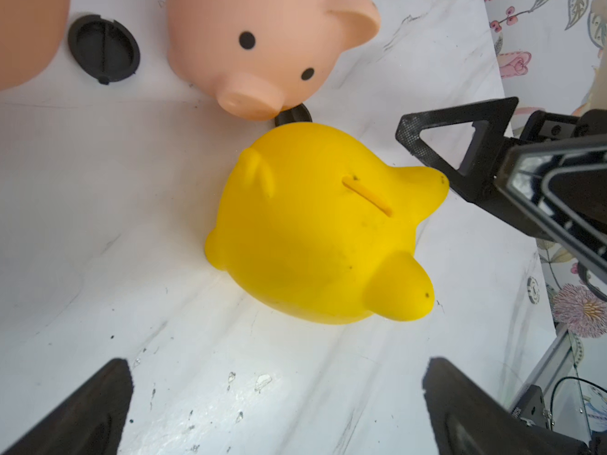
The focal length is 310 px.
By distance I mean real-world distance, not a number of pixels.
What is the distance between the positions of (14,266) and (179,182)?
88 millimetres

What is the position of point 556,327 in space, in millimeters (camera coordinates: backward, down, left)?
(-626, 171, -467)

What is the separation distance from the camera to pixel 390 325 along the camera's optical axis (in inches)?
11.95

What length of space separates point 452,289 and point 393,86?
23.1cm

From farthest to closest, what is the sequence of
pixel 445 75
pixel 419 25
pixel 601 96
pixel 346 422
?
pixel 445 75 > pixel 419 25 > pixel 346 422 > pixel 601 96

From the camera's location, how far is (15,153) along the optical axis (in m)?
0.135

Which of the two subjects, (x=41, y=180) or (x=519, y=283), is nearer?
(x=41, y=180)

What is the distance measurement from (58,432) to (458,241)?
421mm

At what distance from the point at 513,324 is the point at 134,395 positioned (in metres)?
0.508

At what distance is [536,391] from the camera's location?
48.7cm

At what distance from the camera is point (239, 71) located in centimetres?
14.4

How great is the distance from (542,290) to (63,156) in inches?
27.33

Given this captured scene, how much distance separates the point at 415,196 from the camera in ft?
0.473

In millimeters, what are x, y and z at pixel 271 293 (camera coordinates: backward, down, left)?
(-140, 27, 15)

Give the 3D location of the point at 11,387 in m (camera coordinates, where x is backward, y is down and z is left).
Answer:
(-0.131, 0.066, 0.129)

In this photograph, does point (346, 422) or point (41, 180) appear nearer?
point (41, 180)

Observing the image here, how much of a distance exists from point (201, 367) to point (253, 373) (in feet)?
0.121

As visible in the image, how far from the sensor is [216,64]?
0.471ft

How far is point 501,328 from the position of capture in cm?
45.7

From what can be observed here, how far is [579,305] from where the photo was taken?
2.039 ft

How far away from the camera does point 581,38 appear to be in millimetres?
543

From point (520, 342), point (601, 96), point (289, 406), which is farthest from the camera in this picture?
point (520, 342)

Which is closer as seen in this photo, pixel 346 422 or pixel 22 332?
pixel 22 332
